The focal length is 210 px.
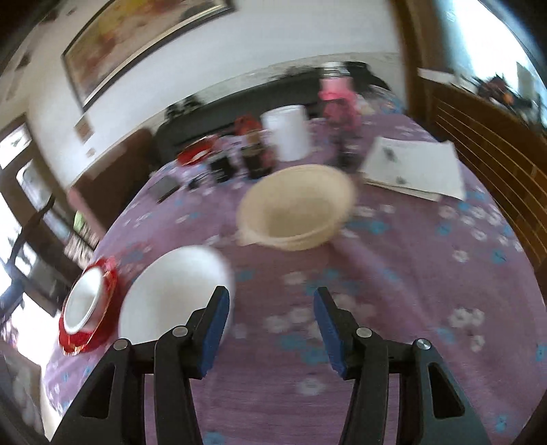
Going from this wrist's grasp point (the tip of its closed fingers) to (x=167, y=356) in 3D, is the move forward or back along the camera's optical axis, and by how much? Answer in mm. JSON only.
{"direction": "back", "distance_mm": 70}

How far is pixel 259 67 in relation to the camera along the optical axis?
1.213 m

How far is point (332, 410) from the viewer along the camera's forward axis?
4.89 inches

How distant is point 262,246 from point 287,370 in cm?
16.1

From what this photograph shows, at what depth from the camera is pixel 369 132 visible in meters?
0.431

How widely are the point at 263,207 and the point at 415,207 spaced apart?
22.1cm

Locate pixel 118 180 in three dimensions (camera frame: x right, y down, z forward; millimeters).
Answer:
(-1132, -417, 1233)

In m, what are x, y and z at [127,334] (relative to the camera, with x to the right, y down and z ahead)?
(-0.159, 0.108, 0.174)

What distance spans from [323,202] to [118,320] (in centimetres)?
36.7

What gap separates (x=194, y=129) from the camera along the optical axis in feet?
4.475

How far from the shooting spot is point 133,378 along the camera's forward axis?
0.051 meters

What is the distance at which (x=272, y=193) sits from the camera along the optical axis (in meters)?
0.303

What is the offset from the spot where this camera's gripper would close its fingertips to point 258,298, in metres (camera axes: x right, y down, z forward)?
(-0.014, 0.033, 0.097)

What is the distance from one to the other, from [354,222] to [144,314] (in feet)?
0.942

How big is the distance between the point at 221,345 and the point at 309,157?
374mm

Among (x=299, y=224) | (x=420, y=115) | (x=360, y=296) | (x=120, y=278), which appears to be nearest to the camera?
(x=360, y=296)

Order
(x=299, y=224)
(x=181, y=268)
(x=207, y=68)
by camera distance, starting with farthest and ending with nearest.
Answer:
(x=207, y=68) > (x=299, y=224) > (x=181, y=268)

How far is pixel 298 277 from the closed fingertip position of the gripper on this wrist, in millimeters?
106

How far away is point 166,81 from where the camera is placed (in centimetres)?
125.9

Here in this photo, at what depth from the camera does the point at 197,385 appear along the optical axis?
166 millimetres

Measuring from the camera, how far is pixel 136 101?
1351 mm

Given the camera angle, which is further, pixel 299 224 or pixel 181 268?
pixel 299 224

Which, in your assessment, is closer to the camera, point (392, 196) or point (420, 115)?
point (392, 196)

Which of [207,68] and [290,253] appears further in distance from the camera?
[207,68]

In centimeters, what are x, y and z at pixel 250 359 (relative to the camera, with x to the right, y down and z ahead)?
(-1.9, 11.9, 17.9)

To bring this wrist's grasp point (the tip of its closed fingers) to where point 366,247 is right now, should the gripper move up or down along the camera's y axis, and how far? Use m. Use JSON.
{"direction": "up", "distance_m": 0.023}

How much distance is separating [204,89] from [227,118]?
0.414 metres
